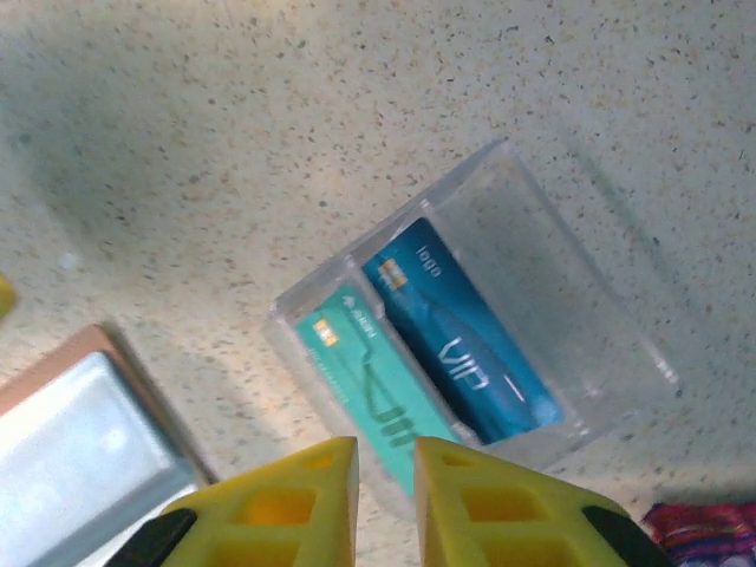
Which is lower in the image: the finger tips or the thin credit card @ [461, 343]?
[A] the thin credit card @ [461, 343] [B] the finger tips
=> B
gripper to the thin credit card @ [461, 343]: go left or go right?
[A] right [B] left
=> A
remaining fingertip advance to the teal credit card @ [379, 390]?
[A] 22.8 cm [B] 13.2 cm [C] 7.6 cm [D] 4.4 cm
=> C
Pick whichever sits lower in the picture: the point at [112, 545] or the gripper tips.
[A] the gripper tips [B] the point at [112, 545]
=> B
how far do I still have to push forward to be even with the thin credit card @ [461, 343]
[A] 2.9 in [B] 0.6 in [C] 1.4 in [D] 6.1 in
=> A
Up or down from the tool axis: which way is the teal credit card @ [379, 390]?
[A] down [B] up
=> A
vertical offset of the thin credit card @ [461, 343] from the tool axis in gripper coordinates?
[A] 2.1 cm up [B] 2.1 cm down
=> B
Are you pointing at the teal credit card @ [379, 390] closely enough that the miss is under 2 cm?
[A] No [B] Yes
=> A
